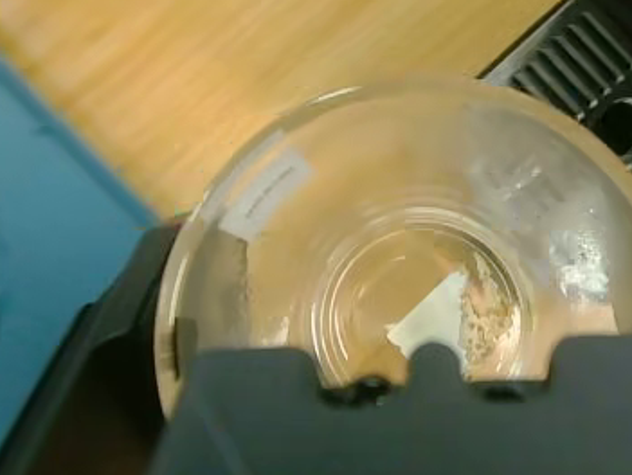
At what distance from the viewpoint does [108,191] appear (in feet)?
0.628

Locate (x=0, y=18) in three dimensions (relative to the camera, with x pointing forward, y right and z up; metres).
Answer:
(0.206, -0.107, 0.075)

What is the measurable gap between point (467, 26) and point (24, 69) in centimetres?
15.4

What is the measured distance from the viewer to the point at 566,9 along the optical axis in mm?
156

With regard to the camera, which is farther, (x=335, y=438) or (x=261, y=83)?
(x=261, y=83)

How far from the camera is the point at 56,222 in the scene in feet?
0.634

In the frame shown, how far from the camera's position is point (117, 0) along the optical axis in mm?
202

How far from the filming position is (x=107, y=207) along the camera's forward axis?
0.629 feet

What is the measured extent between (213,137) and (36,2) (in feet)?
0.256

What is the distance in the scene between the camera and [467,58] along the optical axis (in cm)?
18.5

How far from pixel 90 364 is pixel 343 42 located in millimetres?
144

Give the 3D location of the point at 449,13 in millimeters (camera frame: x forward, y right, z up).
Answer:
(188, 48, 81)

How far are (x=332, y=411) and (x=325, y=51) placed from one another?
16.2cm

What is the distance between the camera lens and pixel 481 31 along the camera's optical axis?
186 millimetres

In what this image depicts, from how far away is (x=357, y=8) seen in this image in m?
0.192

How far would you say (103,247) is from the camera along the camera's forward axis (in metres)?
0.190

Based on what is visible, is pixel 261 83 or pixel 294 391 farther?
pixel 261 83

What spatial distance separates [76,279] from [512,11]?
6.91 inches

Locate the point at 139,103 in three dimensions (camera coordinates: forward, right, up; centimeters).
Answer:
(19.7, -5.9, 4.6)
